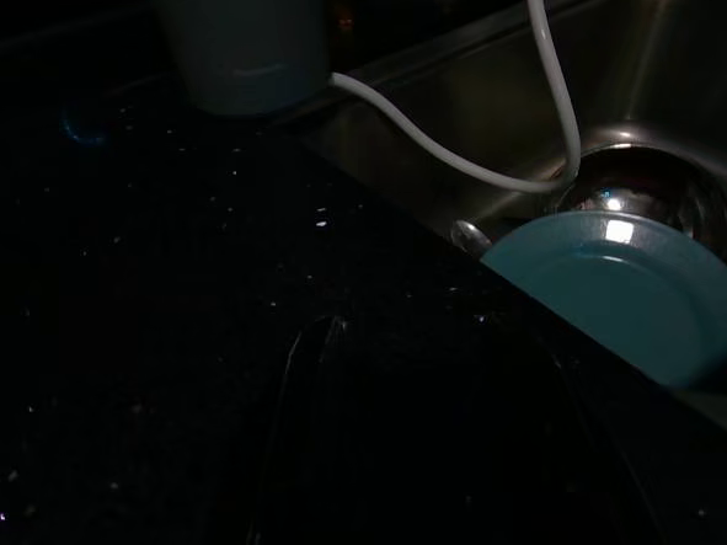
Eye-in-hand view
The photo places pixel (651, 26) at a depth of 22.1 in.
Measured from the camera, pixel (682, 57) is 22.2 in away.
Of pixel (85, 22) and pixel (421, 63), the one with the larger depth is pixel (421, 63).
